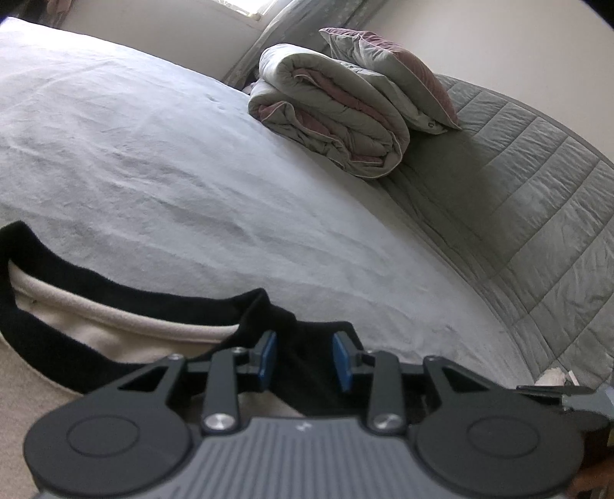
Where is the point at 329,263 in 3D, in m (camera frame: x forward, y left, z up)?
(0.287, -0.027, 0.008)

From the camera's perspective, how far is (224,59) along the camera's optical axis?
5.296 feet

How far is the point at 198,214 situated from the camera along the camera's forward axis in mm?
215

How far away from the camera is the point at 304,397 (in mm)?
144

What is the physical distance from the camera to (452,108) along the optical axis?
0.796m

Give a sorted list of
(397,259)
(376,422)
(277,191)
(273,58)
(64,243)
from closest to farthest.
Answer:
(376,422), (64,243), (277,191), (397,259), (273,58)

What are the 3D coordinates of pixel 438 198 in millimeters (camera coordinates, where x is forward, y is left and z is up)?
(803, -423, 224)

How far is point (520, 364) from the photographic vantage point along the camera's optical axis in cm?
44.0

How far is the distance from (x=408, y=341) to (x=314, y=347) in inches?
5.56

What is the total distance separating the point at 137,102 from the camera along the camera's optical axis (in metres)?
0.320

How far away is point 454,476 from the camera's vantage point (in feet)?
0.131

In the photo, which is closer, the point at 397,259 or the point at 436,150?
the point at 397,259

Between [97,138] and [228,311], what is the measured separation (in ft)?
0.720

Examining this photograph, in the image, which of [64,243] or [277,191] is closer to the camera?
[64,243]

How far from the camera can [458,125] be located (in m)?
0.840

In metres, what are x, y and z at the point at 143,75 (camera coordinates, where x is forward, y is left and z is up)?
(0.459, 0.357, 0.439)

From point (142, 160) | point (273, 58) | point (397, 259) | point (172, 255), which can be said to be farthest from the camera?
point (273, 58)

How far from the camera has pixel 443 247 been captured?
0.704 metres

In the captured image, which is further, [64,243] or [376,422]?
[64,243]

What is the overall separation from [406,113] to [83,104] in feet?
2.872

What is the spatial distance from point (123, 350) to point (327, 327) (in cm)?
12.5

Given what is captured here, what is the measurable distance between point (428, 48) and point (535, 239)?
4.153 ft

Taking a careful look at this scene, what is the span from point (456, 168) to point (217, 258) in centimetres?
88.6
